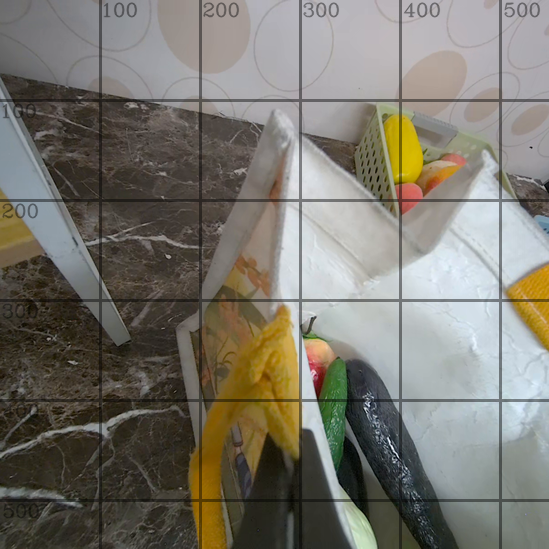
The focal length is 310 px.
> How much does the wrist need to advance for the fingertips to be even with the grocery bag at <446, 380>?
The grocery bag at <446, 380>: 10.0 centimeters.
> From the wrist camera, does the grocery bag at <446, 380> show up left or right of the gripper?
The grocery bag at <446, 380>? right.
